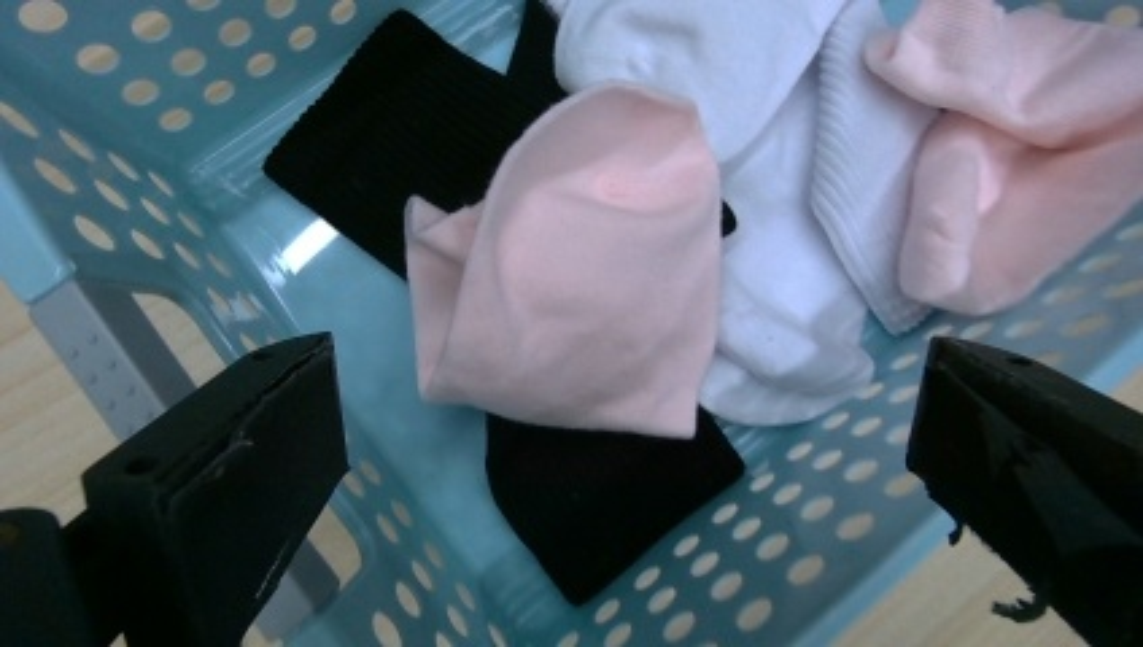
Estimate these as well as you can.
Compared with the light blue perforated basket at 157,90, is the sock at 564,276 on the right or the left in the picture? Right
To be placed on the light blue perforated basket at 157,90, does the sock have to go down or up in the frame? Up
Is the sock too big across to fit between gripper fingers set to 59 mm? Yes
